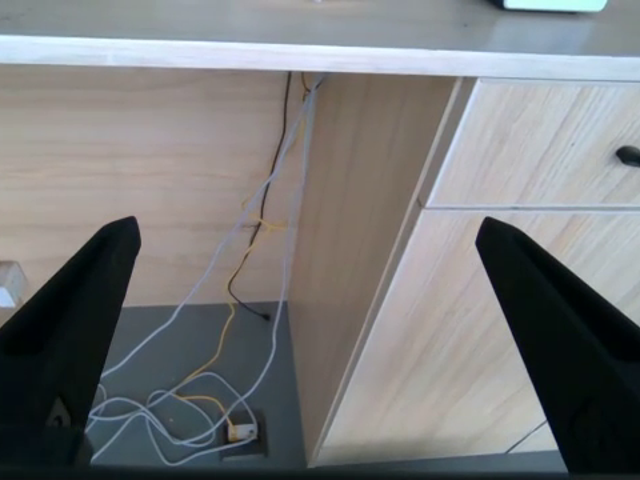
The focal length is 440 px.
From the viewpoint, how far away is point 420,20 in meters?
0.377

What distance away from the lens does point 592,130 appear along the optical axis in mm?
411

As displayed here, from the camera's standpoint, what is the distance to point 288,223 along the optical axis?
1.082 m

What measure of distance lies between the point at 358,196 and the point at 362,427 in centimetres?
44.4

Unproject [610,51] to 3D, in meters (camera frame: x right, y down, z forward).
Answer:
(0.226, -0.147, 0.374)

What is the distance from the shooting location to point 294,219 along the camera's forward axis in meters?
1.072

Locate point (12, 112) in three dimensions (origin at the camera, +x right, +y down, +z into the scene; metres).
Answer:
(-0.573, -0.238, 0.792)

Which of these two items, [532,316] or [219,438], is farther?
[219,438]

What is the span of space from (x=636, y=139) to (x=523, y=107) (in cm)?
12.7

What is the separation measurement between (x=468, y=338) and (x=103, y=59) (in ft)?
1.833

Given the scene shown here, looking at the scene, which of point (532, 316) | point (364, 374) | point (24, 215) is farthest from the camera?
point (24, 215)

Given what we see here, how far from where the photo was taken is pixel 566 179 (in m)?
0.448

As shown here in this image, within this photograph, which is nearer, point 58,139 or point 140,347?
point 58,139

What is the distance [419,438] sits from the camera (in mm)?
885

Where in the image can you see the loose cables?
(187, 399)

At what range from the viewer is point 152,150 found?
0.889 m

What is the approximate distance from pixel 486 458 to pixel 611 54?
90.4 centimetres

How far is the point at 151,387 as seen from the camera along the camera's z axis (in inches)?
42.62
